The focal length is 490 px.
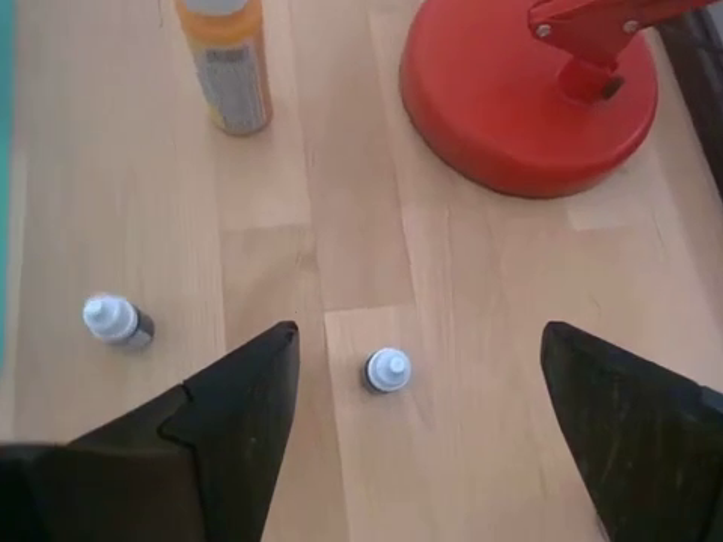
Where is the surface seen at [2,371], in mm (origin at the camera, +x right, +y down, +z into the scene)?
(-161, 45, 219)

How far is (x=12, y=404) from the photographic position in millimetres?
216

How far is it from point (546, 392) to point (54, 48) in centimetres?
32.1

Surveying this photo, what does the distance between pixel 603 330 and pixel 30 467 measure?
0.883ft

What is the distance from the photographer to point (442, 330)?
0.814 feet

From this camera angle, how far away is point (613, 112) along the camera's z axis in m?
0.268

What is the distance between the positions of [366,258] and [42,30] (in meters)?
0.221

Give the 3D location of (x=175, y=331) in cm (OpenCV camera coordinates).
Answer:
(-8.8, 2.9, 23.3)

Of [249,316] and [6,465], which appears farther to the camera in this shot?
[249,316]

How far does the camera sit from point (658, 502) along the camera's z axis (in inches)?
2.63

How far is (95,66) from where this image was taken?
0.883 ft

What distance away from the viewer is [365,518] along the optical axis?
0.218m

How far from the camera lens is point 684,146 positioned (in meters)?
0.298

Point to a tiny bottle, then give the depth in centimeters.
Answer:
[387,369], 20.4 centimeters

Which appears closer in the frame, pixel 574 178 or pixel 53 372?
pixel 53 372

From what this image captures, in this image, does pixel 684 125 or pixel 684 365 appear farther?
pixel 684 125

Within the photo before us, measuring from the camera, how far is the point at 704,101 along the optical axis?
0.295 m

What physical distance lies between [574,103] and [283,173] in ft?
0.536
